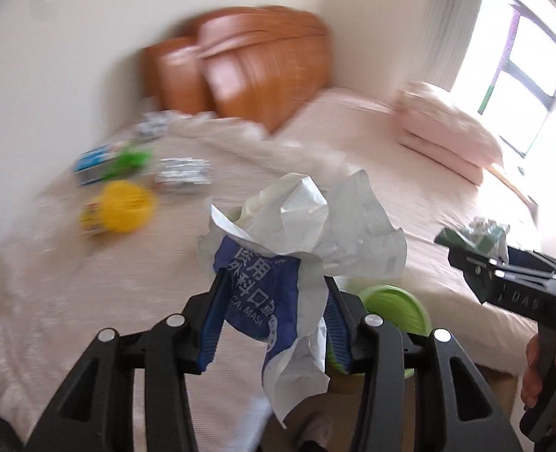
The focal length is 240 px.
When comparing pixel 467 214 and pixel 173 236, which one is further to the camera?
pixel 467 214

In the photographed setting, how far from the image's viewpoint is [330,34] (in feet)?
4.270

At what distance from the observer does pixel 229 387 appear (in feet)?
0.669

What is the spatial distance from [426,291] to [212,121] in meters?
0.774

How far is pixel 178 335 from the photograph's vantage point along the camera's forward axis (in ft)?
0.227

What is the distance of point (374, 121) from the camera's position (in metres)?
1.276

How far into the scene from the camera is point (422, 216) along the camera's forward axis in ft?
2.744

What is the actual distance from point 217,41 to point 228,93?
0.178 metres

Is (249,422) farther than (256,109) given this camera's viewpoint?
No

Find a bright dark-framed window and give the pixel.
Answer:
(524, 65)

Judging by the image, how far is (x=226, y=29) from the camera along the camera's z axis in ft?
1.769

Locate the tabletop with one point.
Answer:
(65,277)

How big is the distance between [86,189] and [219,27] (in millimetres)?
582

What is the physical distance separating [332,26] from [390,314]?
6.016ft

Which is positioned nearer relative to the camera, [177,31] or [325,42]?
[177,31]

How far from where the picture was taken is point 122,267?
0.882 feet

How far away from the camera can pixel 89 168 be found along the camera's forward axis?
1.085 feet

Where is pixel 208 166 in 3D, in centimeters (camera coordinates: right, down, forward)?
(-12.4, -10.6, 40.2)

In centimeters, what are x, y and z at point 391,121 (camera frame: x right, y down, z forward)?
(74.7, -67.6, 132.4)
